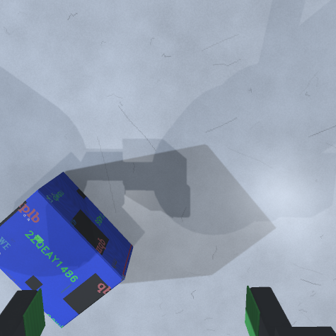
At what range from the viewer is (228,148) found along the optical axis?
0.733 ft

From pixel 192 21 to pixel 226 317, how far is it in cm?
21.2

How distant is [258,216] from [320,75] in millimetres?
102

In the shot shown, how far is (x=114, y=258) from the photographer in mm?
205

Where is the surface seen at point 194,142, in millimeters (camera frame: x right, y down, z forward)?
(18, -17, 223)

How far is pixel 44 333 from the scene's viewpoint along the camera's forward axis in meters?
0.259

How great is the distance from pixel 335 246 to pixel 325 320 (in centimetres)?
6.0

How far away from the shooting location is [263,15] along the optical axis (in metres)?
0.205

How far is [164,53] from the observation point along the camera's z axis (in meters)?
0.211

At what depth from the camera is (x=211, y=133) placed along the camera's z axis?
8.72 inches

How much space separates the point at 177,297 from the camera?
249mm

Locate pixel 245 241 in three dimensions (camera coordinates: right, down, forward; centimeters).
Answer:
(5.6, 5.3, 23.8)

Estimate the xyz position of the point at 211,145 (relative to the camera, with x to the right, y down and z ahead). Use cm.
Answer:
(2.9, -1.5, 22.3)

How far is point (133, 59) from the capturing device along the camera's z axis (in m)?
0.212

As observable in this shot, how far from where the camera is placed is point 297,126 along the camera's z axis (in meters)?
0.219
